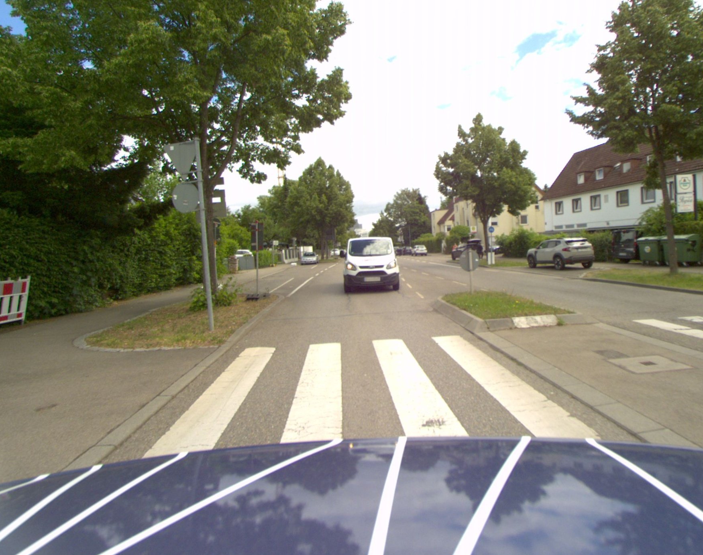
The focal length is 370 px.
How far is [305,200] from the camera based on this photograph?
4398 centimetres

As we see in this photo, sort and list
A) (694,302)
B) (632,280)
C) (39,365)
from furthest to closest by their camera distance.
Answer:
1. (632,280)
2. (694,302)
3. (39,365)

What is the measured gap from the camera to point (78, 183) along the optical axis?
10.4m

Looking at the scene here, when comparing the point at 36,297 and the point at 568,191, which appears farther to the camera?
the point at 568,191

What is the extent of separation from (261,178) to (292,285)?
646 cm

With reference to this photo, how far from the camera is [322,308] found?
1073 cm

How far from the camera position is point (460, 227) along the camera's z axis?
5069 cm

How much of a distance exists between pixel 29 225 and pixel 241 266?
22.4 metres

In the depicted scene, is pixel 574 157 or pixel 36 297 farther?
pixel 574 157

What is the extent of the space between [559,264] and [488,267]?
5720 mm

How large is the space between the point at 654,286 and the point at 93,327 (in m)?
15.4

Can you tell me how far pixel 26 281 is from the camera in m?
9.35

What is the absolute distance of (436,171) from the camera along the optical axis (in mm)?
26088

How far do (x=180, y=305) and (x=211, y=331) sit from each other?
525 centimetres

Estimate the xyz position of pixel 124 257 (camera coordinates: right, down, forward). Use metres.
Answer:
(-7.35, -0.72, 13.40)

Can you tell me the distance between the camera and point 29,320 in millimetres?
9651

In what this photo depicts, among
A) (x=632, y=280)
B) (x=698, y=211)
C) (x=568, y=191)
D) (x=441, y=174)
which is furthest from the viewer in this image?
(x=568, y=191)

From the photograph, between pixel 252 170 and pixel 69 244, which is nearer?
pixel 69 244

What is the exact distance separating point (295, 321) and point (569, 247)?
14.3 metres

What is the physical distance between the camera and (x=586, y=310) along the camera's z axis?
776 cm

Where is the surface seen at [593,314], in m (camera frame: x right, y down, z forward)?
(5.36, 0.83, 7.39)

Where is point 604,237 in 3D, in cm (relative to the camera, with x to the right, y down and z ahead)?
(1538, -238, 1997)

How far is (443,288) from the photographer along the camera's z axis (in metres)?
13.2
